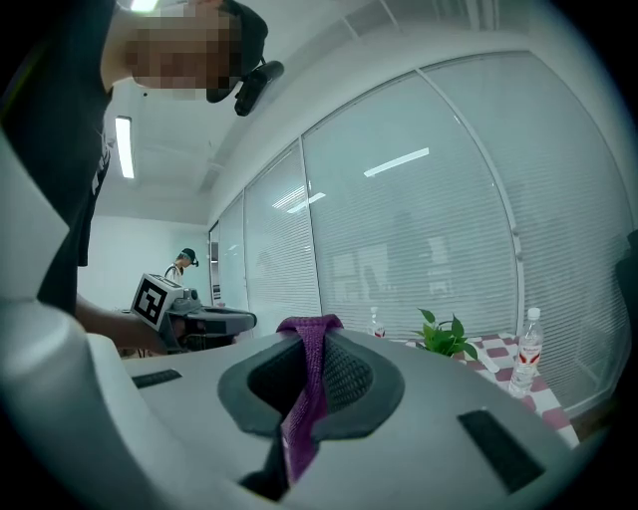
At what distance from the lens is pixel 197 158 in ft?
6.472

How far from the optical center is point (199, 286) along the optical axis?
254.1 centimetres

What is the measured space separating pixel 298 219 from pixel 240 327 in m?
1.050

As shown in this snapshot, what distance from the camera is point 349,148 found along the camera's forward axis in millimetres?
903

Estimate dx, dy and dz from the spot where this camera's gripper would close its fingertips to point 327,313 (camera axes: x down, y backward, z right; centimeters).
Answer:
(36.4, -86.9, 7.5)

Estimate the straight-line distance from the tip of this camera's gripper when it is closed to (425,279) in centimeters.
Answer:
75.4

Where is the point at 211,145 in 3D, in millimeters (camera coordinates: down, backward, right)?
(-1727, -1845, -1716)

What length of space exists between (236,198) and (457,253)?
8.012ft

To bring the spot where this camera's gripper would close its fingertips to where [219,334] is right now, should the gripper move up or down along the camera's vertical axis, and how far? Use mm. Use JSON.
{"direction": "down", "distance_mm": 60}

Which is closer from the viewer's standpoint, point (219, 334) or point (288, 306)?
point (219, 334)

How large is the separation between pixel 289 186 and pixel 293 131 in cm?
60.7

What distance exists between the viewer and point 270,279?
4.488ft

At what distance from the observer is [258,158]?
63.31 inches

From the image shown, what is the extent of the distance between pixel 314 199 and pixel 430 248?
81.0cm

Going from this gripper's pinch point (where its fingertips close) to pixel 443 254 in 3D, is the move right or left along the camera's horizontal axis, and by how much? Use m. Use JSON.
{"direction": "right", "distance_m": 0.596}

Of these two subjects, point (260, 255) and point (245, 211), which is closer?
point (260, 255)

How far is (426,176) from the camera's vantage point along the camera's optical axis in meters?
0.625

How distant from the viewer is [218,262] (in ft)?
7.748

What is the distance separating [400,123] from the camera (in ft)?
2.235

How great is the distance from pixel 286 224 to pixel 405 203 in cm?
91.1

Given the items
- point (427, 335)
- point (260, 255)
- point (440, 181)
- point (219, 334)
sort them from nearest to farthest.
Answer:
1. point (219, 334)
2. point (427, 335)
3. point (440, 181)
4. point (260, 255)

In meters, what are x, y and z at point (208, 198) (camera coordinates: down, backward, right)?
(-1.220, -2.907, -2.485)

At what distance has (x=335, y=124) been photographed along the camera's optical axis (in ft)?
3.190

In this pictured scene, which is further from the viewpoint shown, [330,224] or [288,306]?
[288,306]

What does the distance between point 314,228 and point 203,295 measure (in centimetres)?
291.6

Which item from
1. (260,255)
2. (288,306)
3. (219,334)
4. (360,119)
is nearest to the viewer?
(219,334)

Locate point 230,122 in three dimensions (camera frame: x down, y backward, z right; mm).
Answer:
(-1864, -1573, -1240)
